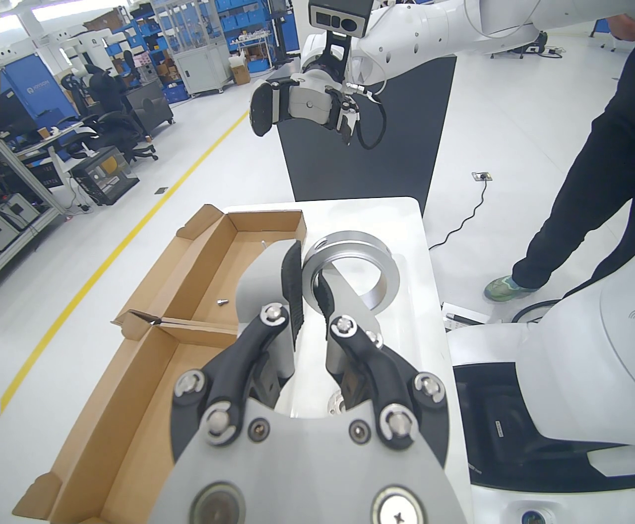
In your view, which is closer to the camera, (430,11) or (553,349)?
(553,349)

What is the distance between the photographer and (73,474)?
11.58 inches

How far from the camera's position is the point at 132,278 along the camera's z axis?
66.98 inches

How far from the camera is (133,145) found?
10.384 feet

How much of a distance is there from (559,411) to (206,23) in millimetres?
7172

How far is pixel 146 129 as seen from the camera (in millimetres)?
3625

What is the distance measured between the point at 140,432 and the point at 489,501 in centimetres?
69.7

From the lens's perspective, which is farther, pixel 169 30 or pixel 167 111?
pixel 169 30

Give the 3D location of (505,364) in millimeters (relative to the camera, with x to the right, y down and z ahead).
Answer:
(534, 272, 619)

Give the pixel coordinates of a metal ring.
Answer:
(373,290)

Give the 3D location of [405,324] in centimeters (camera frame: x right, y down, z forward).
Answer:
(17.0, 10.5, 41.7)

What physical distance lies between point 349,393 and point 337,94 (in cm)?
33.7

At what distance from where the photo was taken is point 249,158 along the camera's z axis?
2719 mm

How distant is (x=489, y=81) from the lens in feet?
10.733

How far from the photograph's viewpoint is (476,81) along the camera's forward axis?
10.856 feet

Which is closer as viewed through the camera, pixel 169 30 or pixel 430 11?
pixel 430 11

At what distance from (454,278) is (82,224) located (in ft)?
11.082

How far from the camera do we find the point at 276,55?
5.334 m
